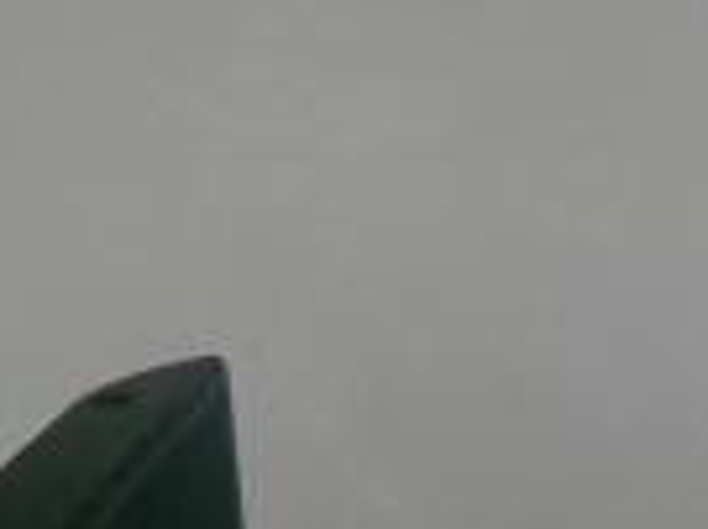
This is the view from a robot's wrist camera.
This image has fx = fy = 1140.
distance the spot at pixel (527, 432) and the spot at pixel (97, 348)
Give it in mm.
69 millimetres
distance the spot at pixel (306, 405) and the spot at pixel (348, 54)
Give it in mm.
83 millimetres
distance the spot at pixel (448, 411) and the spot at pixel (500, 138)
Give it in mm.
63 millimetres
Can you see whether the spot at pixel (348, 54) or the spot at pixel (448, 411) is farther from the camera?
the spot at pixel (348, 54)
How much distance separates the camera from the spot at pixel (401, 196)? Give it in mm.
210 millimetres
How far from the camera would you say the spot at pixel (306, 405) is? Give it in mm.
182 millimetres
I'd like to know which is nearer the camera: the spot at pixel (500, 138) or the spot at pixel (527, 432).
the spot at pixel (527, 432)
